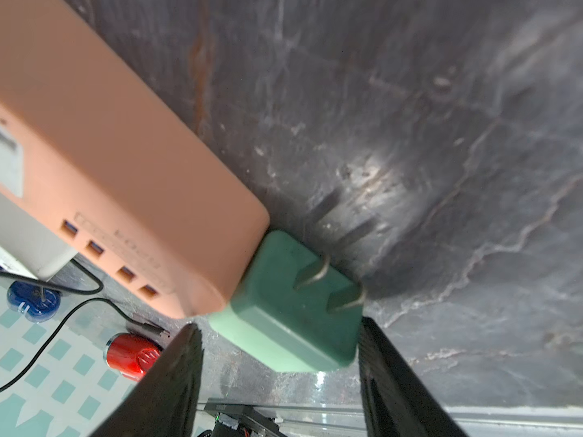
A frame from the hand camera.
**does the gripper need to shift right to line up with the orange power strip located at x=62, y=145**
No

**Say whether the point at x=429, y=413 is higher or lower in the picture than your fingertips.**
The point at x=429, y=413 is lower in the picture.

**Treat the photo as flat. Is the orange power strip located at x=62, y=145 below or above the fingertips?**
The orange power strip located at x=62, y=145 appears above the fingertips in the photo.

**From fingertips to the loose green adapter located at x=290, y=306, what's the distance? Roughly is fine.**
22 millimeters away.

